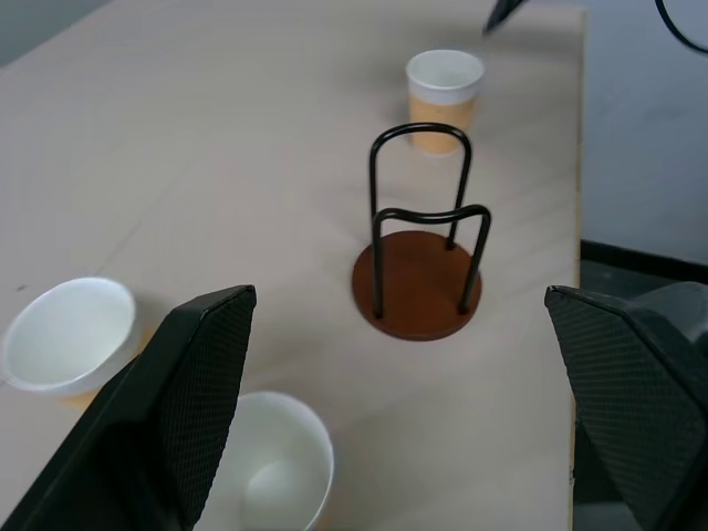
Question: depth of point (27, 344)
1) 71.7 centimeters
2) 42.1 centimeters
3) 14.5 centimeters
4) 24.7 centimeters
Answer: 4

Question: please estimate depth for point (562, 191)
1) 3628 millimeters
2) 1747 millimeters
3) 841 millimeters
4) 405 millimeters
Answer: 4

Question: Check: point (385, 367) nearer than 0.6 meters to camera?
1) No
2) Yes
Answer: 2

